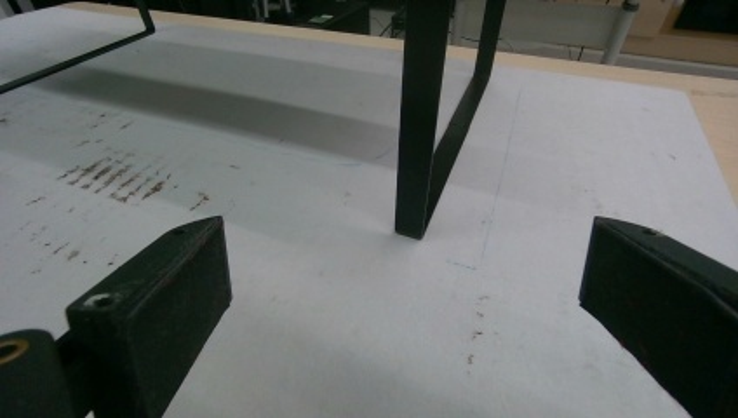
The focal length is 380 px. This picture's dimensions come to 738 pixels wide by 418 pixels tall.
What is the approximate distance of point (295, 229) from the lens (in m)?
0.20

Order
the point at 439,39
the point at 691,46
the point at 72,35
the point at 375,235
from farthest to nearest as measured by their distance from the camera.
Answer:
1. the point at 691,46
2. the point at 72,35
3. the point at 375,235
4. the point at 439,39

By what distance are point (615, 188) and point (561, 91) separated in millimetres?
127

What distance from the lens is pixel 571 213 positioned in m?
0.20

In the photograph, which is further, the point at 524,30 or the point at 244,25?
the point at 524,30

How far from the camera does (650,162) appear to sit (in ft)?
0.77

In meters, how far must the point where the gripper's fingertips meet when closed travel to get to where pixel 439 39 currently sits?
0.07

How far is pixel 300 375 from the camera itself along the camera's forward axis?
0.466 ft

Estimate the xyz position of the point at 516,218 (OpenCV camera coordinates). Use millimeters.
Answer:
(79, 5, 202)

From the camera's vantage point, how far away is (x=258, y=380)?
141 millimetres

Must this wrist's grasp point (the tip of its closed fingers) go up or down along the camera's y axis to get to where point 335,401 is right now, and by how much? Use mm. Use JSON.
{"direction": "down", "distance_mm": 62}

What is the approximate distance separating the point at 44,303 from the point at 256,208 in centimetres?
10.3

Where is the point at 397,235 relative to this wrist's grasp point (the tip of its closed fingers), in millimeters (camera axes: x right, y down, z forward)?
(6, 8, 82)

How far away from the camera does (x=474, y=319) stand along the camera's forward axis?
158 millimetres

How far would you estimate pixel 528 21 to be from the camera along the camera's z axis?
1358 millimetres

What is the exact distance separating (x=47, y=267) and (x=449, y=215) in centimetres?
20.4

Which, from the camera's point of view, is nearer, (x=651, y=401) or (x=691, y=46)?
(x=651, y=401)

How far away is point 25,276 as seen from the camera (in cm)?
18.0

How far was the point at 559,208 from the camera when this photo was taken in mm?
207

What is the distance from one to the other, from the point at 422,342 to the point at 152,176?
0.19 meters

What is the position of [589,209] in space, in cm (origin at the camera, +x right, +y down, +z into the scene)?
(12.0, 0.1, 20.5)

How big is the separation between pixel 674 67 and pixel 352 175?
2.35 m

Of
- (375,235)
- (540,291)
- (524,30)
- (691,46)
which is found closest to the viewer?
(540,291)

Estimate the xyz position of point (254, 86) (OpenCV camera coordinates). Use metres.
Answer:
(-0.099, -0.107, 0.331)

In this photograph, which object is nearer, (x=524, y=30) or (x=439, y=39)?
(x=439, y=39)

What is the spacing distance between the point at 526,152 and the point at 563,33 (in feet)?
4.55

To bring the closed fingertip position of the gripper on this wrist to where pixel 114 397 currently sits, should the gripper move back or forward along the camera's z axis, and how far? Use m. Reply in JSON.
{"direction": "back", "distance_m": 0.052}
